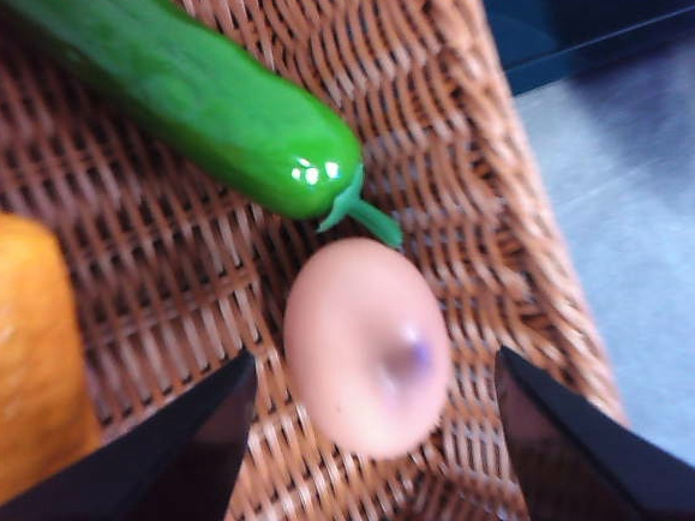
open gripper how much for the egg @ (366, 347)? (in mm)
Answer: About 43 mm across.
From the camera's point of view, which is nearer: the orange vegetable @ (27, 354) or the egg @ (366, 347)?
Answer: The nearer one is the orange vegetable.
